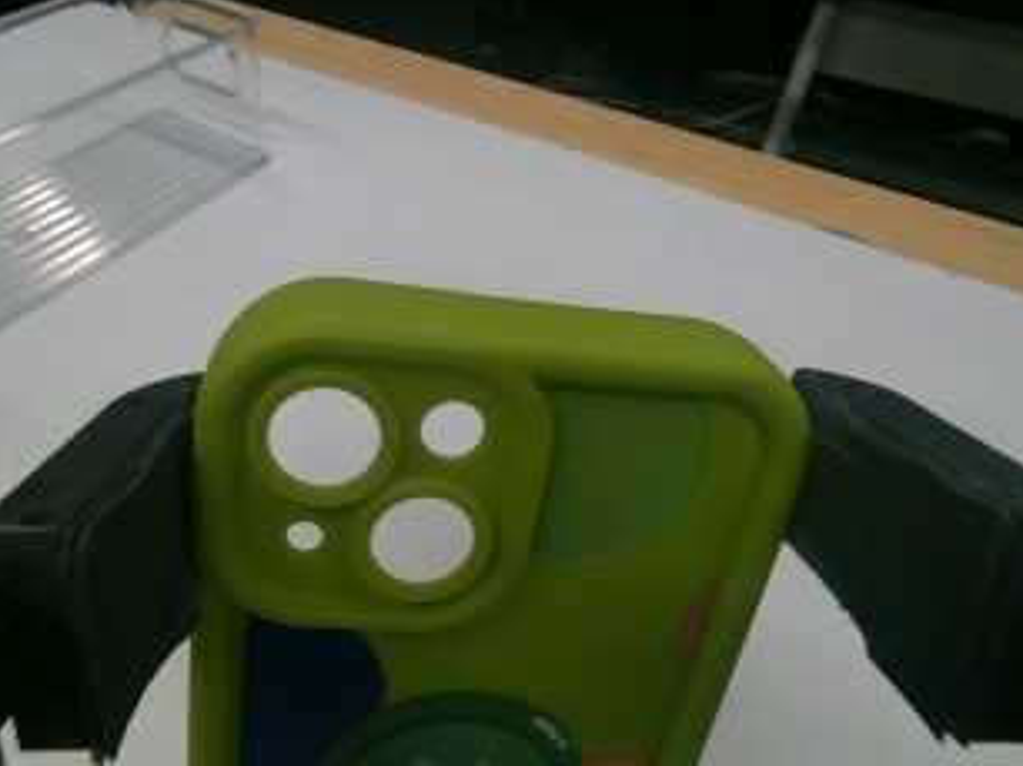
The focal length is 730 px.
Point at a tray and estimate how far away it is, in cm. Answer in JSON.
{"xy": [101, 128], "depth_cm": 37.9}
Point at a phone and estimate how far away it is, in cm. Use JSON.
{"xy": [499, 469], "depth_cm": 8.1}
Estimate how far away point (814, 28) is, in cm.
140.4
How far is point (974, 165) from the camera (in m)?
1.66
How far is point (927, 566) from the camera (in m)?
0.07
